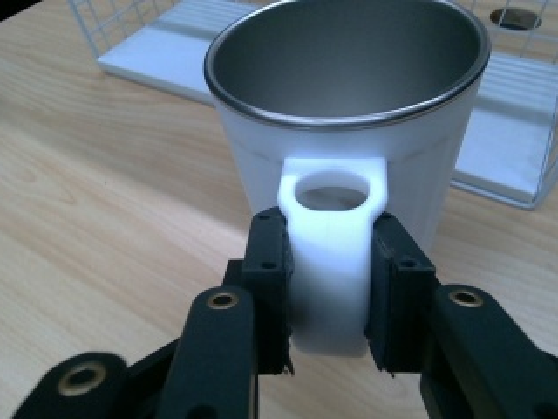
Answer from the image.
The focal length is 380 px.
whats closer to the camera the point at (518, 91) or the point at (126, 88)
point at (518, 91)

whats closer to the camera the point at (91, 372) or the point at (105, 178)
point at (91, 372)

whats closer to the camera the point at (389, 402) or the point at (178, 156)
point at (389, 402)

